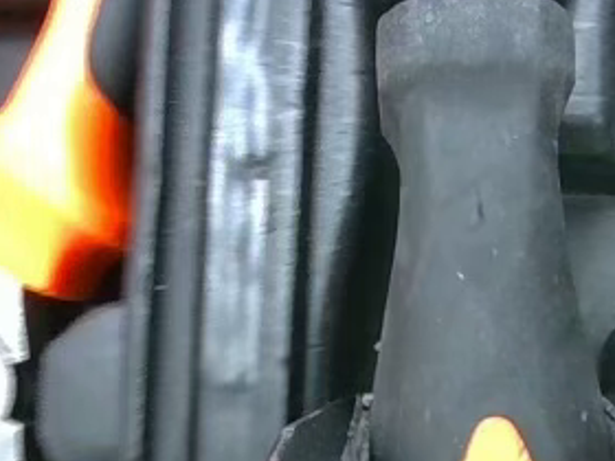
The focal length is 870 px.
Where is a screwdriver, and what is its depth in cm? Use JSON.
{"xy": [471, 163], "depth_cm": 8.4}
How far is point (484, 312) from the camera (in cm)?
8.0
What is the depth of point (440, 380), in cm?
7.9
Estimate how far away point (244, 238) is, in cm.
10.1
